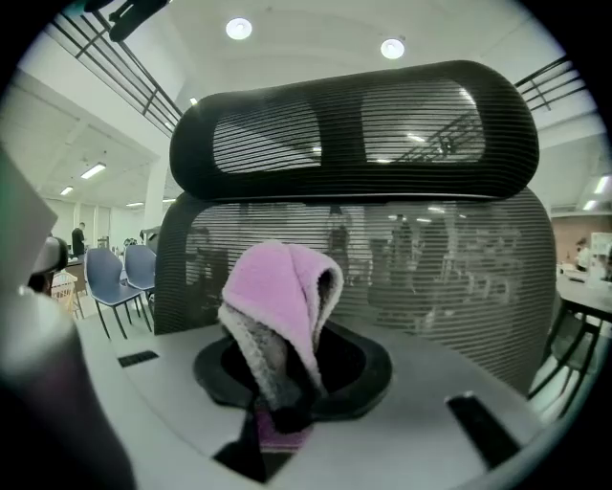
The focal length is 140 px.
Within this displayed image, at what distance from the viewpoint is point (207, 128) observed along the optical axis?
0.11 metres
